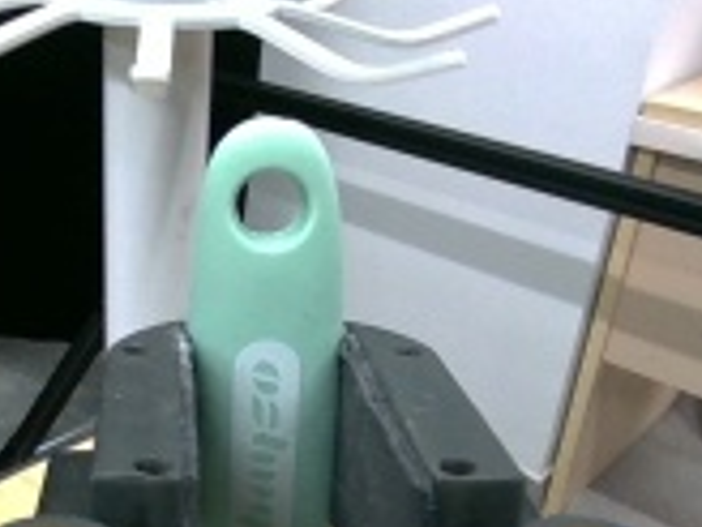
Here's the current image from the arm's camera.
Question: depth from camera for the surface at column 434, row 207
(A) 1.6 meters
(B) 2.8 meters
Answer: (A)

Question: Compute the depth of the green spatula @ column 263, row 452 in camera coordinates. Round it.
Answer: 0.1 meters.

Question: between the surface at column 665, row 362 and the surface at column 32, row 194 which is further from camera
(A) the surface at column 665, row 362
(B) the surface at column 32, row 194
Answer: (B)

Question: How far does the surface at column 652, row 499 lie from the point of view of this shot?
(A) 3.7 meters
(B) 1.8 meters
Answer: (B)

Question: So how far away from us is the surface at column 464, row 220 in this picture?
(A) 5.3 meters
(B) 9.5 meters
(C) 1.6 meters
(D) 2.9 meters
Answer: (C)

